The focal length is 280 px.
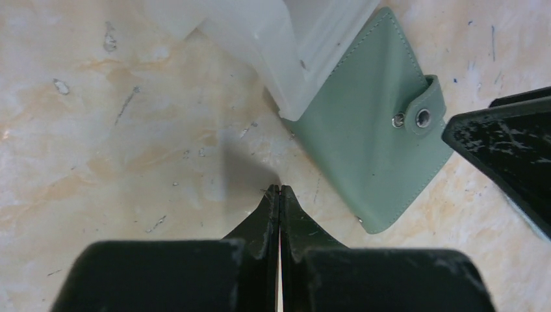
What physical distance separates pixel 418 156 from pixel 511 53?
11.8cm

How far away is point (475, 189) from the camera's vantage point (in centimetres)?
22.9

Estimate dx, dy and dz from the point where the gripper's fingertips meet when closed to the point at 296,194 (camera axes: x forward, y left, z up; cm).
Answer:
(1.1, -0.9, -0.2)

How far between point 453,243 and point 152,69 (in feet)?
0.858

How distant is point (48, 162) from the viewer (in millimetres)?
109

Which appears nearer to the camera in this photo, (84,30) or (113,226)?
(84,30)

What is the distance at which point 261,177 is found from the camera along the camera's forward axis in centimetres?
14.8

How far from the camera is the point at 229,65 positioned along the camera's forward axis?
0.412 ft

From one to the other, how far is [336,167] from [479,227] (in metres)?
0.189

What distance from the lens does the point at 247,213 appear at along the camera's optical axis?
0.496 feet

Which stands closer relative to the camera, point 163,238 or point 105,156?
point 105,156

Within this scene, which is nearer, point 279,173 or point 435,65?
point 279,173

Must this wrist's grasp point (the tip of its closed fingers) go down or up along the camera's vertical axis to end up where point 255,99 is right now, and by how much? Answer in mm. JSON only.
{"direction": "up", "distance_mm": 47}

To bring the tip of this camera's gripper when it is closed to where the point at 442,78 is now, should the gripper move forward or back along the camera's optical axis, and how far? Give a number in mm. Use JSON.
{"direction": "forward", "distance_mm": 30}

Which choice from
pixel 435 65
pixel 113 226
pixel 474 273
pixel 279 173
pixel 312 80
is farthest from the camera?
pixel 435 65

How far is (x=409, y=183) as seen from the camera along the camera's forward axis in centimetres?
16.8

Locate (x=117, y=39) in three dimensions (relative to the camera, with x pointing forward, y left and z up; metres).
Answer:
(0.107, 0.063, 0.045)

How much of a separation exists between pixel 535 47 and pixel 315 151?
0.655 feet

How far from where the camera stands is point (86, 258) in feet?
0.112

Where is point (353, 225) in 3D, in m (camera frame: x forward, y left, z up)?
(0.185, -0.049, -0.046)

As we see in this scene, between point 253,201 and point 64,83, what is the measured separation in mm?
96

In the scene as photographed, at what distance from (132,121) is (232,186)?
0.180 feet

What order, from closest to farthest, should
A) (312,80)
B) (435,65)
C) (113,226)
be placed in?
1. (312,80)
2. (113,226)
3. (435,65)

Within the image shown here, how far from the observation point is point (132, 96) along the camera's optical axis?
11.4 cm

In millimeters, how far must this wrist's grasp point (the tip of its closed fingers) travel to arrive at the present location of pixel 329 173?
28

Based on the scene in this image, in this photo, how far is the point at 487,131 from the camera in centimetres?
10.4

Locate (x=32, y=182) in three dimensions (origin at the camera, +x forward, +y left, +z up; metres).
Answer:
(0.109, 0.098, -0.011)
